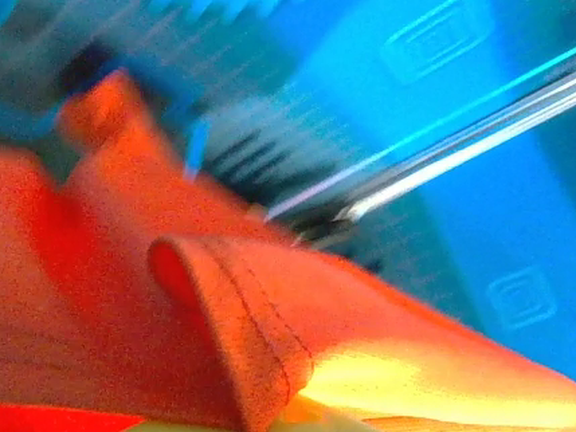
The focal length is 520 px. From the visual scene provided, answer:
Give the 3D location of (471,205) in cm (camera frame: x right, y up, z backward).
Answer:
(29.3, 1.6, -86.0)

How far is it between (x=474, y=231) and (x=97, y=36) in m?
0.64

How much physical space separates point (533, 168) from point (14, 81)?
0.73 m

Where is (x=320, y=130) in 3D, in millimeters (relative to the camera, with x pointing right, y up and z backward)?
(43, 118, -733)

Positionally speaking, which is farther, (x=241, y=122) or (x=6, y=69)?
(x=241, y=122)

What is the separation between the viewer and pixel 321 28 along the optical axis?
55.2 cm

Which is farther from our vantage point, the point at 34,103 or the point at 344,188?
the point at 344,188

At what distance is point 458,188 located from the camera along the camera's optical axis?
34.48 inches

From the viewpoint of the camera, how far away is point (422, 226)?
0.89 metres

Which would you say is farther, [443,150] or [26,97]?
[443,150]

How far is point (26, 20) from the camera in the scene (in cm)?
41.4

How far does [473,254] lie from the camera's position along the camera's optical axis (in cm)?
84.4

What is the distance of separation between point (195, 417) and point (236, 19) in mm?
478

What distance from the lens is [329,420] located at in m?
0.08

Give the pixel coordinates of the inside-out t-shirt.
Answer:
(6,293)

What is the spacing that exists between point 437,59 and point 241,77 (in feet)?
0.85

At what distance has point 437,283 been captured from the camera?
0.86 metres

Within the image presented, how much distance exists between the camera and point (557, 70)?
792mm
